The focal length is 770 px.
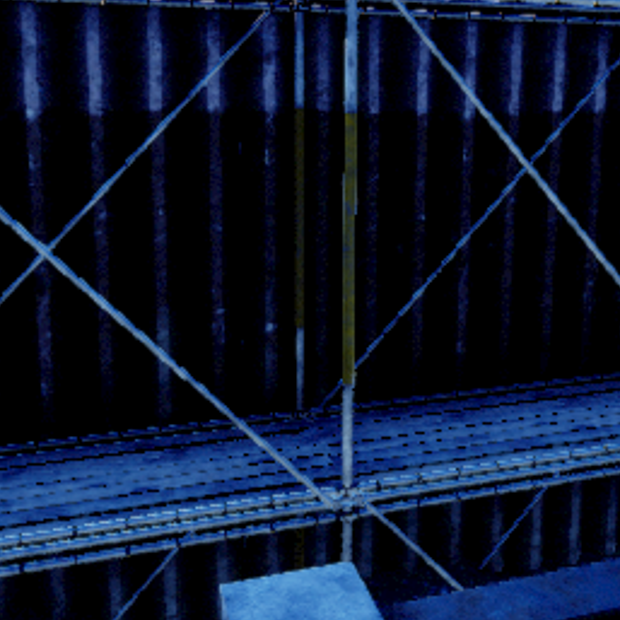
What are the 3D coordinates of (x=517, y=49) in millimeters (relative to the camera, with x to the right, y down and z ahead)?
(2070, -2607, 7306)

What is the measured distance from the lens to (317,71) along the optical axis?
271 inches

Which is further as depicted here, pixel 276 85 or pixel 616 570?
pixel 276 85

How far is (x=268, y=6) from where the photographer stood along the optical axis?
6.47 m

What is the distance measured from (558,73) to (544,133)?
62 cm

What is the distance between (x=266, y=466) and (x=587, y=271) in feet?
13.3

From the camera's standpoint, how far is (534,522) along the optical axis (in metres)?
8.87

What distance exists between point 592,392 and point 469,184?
258cm

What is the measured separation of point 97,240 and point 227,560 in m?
3.43

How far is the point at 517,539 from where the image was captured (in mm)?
9002

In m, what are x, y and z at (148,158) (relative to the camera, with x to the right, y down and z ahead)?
(-1.40, -1.37, 6.73)

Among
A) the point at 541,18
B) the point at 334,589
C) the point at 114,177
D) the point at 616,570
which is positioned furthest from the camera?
the point at 541,18

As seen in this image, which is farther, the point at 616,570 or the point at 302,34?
the point at 302,34

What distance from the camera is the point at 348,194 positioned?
555cm

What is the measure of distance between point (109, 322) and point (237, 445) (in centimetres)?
158

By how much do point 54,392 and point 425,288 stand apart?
3.57 metres

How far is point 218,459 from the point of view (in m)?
6.78

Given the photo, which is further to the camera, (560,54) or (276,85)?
(560,54)

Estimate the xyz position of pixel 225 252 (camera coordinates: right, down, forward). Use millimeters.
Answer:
(-762, -572, 7150)

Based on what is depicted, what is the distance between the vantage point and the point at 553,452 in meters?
6.89

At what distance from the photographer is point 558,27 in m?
7.36

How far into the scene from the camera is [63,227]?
21.8 feet

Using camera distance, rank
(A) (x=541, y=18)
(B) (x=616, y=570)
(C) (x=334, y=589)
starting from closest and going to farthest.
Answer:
1. (C) (x=334, y=589)
2. (B) (x=616, y=570)
3. (A) (x=541, y=18)
